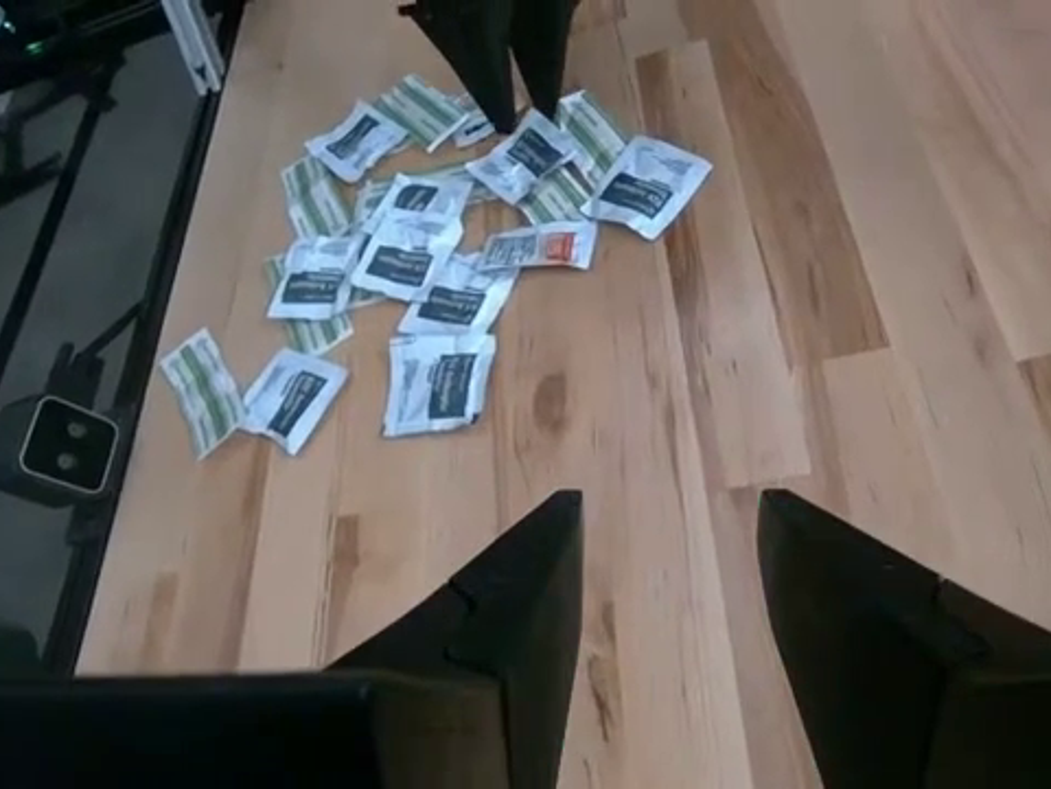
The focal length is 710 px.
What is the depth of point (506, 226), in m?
0.391
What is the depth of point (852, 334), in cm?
30.8
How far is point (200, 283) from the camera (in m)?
0.441
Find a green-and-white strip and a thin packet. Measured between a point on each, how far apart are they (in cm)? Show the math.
Green-and-white strip: at (193, 364), depth ≈ 40.7 cm
Thin packet: at (296, 386), depth ≈ 37.7 cm
Difference across the image ≈ 7.5 cm
Depth difference = 40.7 - 37.7 = 3.0 cm
Straight-line distance = √(difference across the image² + depth difference²) = √(7.5² + 3.0²) = 8.1 cm
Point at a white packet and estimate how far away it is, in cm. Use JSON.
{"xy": [655, 176], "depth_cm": 37.7}
